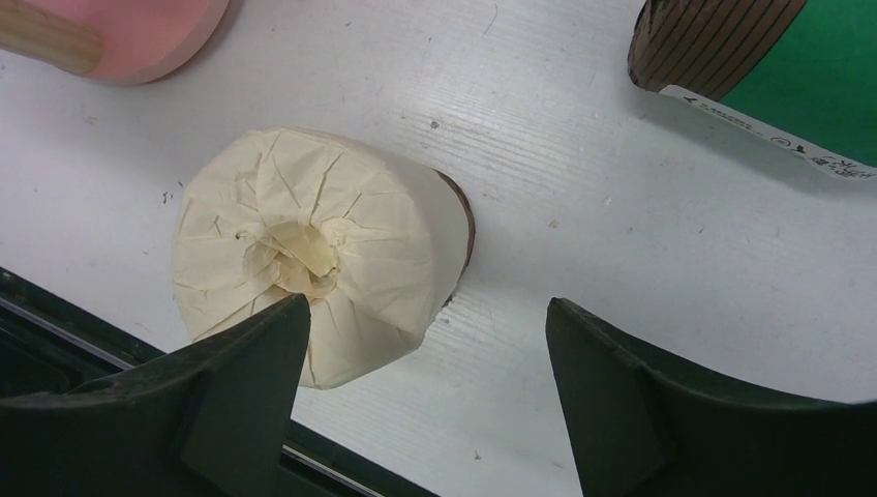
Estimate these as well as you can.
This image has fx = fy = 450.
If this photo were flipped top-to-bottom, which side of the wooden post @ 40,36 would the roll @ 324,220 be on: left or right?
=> Right
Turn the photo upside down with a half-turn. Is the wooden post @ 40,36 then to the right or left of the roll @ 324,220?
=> Right
